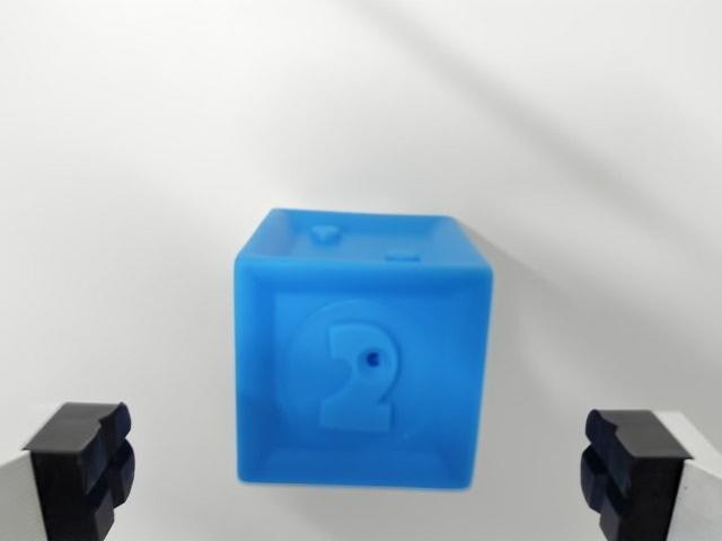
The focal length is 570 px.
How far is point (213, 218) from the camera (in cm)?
16.6
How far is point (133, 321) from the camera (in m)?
0.17
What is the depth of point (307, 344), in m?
0.12
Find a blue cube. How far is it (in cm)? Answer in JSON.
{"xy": [362, 309], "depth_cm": 11.9}
